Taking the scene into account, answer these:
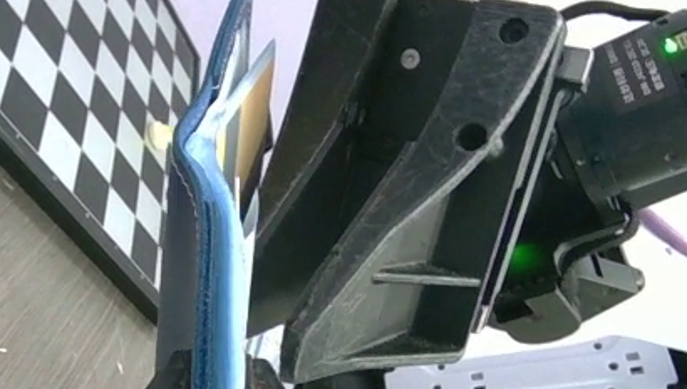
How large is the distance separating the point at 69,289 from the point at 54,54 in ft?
0.469

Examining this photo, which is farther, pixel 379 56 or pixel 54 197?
pixel 54 197

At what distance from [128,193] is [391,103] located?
30.2 cm

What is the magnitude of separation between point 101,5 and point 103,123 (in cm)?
10.1

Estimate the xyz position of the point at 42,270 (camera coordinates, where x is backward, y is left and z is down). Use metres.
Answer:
(-0.393, 0.172, 0.043)

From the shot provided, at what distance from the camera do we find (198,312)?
11.2 cm

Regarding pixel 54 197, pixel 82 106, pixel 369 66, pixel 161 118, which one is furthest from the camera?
pixel 161 118

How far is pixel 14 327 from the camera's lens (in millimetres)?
354

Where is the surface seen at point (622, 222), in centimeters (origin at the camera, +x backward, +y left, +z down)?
(-32.5, -11.5, 1.3)

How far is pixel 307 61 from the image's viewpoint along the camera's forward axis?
0.222 metres

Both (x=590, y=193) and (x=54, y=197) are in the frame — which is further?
(x=54, y=197)

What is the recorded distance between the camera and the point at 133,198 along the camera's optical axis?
19.27 inches

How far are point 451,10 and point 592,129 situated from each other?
0.291ft

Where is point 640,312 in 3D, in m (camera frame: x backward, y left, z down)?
(-0.418, -0.159, 0.066)

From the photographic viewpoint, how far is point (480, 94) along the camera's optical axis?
0.203 m

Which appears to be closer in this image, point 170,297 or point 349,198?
point 170,297

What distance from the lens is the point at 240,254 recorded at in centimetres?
11.9

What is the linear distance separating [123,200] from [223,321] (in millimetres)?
385

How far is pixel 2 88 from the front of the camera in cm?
36.5

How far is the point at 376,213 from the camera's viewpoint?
7.08 inches

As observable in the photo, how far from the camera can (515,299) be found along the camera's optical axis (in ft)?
1.092

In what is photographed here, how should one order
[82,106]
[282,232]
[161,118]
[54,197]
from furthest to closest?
[161,118] > [82,106] > [54,197] > [282,232]

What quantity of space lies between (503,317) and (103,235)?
9.55 inches
